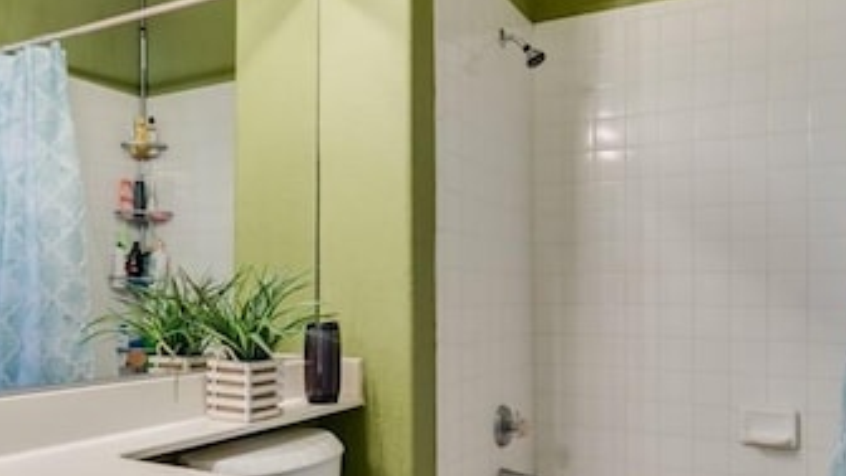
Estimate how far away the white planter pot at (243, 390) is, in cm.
163.9
